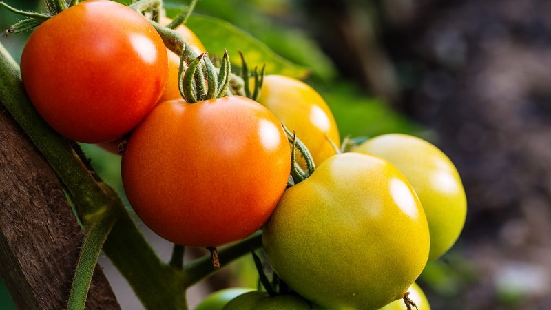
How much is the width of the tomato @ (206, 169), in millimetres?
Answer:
approximately 59 millimetres
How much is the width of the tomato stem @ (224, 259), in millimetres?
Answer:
approximately 6 millimetres
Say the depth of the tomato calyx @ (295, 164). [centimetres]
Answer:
approximately 33.6 centimetres
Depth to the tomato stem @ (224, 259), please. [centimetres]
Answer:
approximately 37.5 centimetres
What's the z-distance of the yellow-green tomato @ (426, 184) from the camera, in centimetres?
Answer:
approximately 37.1 centimetres
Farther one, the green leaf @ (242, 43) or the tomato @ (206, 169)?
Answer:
the green leaf
